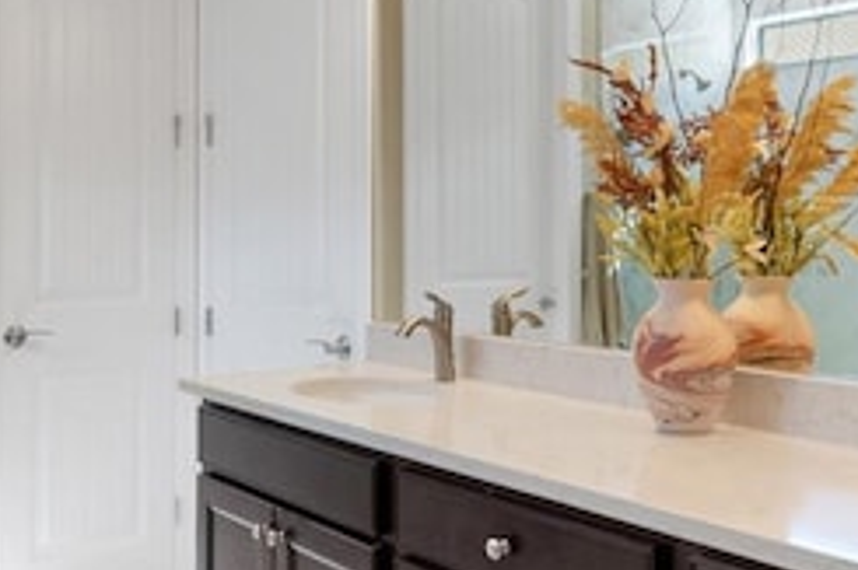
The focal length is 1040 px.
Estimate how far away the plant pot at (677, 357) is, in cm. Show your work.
Endpoints: (683, 278), (683, 435)
Actual span ~ 25.1 cm
Span in pixels = 435 - 278 = 157 px
Distance from the camera = focal length * actual span / span in pixels = 1040 * 25.1 / 157 = 166.3 cm
